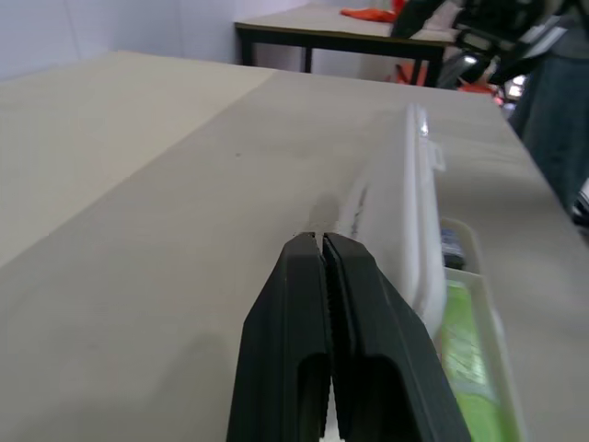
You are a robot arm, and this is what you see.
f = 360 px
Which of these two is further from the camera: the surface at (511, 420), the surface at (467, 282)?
surface at (467, 282)
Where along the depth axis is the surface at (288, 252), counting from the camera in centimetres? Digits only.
8.0
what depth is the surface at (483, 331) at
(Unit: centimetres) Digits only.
21.2
